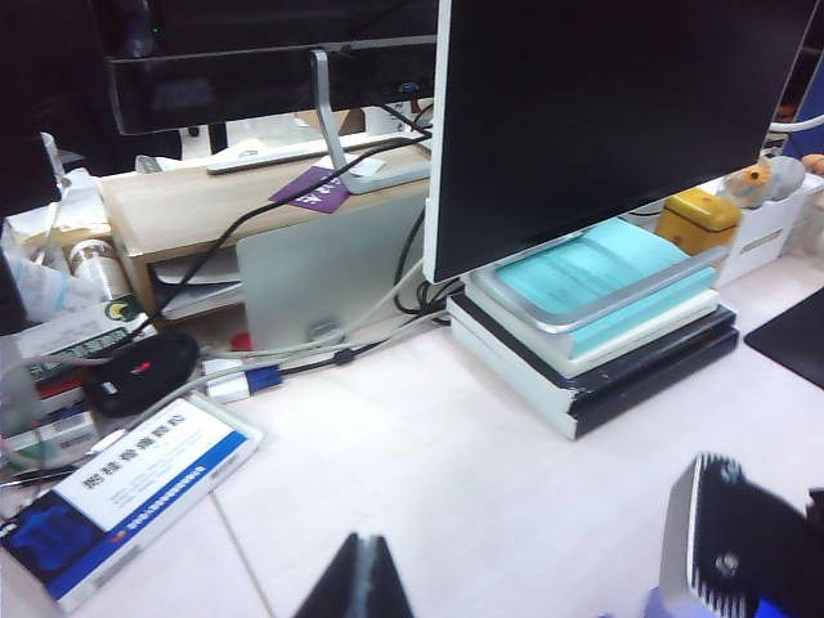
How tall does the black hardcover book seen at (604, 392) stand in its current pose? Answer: Approx. 49 mm
